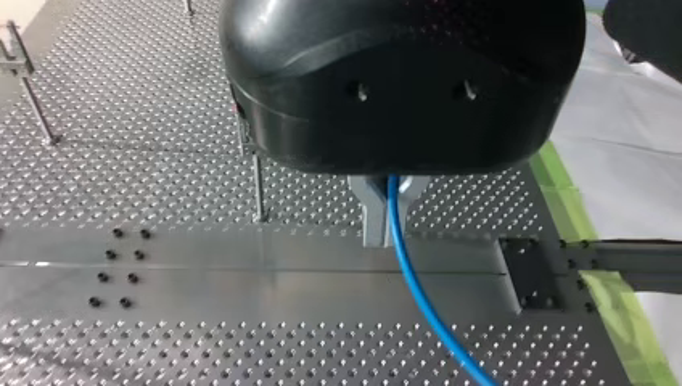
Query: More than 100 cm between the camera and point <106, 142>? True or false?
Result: false
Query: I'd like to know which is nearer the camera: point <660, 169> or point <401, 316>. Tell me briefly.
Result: For point <660, 169> versus point <401, 316>, closer to the camera is point <401, 316>.
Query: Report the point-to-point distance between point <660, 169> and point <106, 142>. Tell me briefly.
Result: The real-world distance between point <660, 169> and point <106, 142> is approximately 78.4 cm.
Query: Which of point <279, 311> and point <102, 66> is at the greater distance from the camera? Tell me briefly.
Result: Comparing point <102, 66> and point <279, 311>, the more distant object is point <102, 66>.
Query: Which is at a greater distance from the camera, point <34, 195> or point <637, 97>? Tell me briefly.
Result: Between point <34, 195> and point <637, 97>, the one lying at greater depth is point <637, 97>.
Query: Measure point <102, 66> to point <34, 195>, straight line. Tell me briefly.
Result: Taking depth into account, point <102, 66> and point <34, 195> are 27.4 cm apart.
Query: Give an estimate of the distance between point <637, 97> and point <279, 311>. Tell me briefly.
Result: The actual distance between point <637, 97> and point <279, 311> is close to 72.8 cm.
